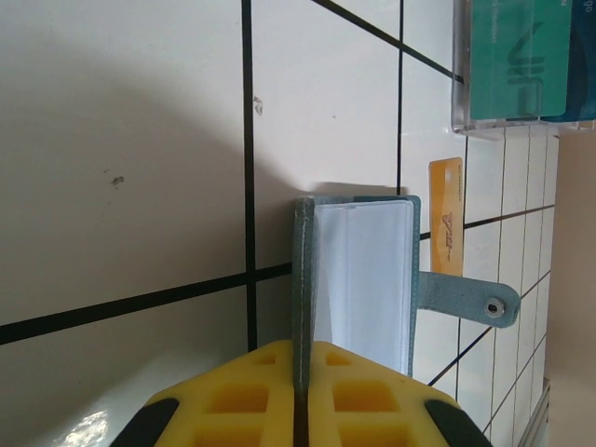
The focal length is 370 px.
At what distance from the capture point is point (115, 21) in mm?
86

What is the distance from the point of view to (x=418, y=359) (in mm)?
225

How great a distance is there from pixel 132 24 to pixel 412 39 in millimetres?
153

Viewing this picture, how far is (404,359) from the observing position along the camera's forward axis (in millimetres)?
192

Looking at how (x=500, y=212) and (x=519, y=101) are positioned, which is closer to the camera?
(x=519, y=101)

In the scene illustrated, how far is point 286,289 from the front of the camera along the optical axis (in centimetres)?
13.5

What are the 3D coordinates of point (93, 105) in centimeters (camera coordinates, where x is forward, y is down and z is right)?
(8.4, -2.8, -4.7)

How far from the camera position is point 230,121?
11.2 cm

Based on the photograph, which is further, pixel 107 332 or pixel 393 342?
pixel 393 342

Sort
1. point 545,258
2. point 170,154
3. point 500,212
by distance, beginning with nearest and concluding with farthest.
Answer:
point 170,154, point 500,212, point 545,258

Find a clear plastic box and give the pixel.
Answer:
[521, 65]

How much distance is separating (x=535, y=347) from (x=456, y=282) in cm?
44.6

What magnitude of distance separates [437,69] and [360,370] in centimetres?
20.1

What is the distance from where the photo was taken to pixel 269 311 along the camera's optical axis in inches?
5.10

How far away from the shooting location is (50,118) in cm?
7.8

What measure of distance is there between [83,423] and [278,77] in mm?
114

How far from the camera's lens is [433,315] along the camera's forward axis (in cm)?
23.8

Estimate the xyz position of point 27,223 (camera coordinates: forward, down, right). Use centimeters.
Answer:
(7.6, 0.0, -5.6)
